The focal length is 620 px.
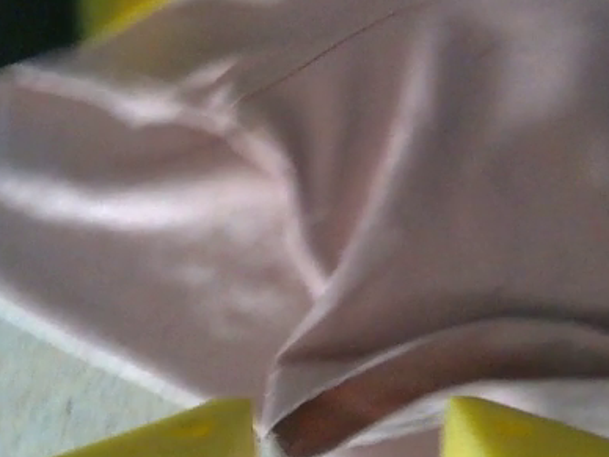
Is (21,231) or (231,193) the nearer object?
(231,193)

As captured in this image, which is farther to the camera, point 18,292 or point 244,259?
point 18,292

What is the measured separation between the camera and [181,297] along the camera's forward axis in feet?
0.777

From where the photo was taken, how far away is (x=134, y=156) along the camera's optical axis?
24.1 cm

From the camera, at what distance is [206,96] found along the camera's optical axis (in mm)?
198

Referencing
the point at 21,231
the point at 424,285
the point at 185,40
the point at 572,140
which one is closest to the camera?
the point at 572,140

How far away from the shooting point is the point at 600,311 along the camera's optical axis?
0.152m

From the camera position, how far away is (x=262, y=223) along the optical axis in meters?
0.212

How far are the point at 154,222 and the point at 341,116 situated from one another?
0.097m

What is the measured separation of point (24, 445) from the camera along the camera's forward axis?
11.90 inches

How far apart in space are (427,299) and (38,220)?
18.5cm

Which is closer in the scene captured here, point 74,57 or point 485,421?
point 485,421

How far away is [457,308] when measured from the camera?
0.556 feet

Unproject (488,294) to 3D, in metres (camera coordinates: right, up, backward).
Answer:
(0.050, -0.018, -0.166)

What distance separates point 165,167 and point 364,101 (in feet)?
0.306

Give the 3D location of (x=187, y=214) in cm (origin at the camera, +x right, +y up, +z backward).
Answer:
(-4.3, 0.5, -23.0)

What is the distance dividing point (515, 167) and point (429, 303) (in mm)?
45

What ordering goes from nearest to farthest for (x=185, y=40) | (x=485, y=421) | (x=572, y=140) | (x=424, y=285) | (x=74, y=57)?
(x=485, y=421) < (x=572, y=140) < (x=424, y=285) < (x=185, y=40) < (x=74, y=57)

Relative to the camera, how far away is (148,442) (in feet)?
0.255

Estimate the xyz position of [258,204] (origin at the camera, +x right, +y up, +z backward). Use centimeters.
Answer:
(-1.6, 0.8, -21.2)

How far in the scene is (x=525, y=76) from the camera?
14.8cm

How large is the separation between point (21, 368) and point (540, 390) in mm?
240

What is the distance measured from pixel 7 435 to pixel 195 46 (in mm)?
222
